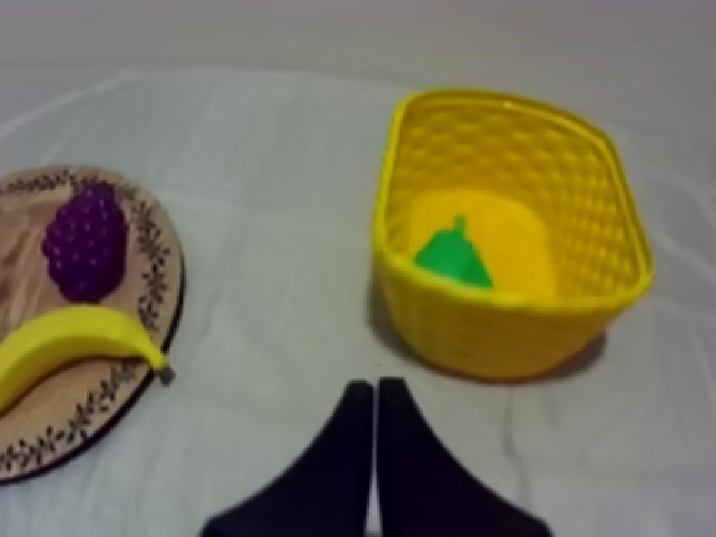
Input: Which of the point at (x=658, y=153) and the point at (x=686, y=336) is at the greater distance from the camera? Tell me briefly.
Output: The point at (x=658, y=153), I'd say.
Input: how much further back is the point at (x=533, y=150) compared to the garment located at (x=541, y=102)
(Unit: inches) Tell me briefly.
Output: No garment in view, so I can't say.
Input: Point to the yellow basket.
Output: (x=515, y=340)
